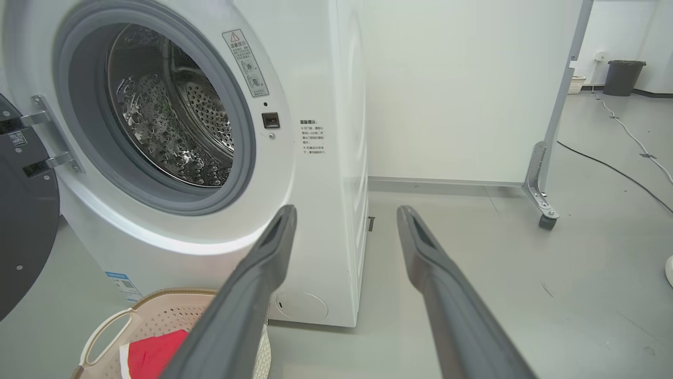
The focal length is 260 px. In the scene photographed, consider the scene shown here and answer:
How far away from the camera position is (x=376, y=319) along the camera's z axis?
1.938 feet

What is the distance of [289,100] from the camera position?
0.309 meters

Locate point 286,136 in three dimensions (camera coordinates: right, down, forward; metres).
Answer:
(-0.066, -0.096, 0.351)

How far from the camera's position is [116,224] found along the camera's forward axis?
48.5 centimetres

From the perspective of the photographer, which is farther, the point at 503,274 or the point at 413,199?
the point at 413,199

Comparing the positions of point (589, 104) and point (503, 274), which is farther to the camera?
point (589, 104)

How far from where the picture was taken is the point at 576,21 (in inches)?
24.63

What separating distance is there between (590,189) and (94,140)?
4.982 ft

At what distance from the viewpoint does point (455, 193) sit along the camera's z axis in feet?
3.352

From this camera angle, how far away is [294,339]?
561 millimetres

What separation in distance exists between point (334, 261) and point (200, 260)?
10.28 inches

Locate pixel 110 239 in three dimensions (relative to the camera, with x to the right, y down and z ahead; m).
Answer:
(-0.455, 0.068, 0.509)

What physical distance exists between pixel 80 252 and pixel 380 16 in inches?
48.87

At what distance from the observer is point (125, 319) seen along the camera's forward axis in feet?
1.912

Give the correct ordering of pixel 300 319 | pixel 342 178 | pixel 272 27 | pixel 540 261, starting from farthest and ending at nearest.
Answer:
pixel 540 261, pixel 300 319, pixel 342 178, pixel 272 27

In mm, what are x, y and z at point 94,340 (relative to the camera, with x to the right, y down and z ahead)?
(-396, 221, 403)

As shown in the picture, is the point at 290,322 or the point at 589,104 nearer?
the point at 290,322

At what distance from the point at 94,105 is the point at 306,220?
1.353 feet

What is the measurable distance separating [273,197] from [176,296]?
0.319 m

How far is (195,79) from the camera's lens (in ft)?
2.353

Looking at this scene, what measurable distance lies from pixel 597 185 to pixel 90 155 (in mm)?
1594

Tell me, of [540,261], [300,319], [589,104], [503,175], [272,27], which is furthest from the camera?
[589,104]

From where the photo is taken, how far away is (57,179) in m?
0.422
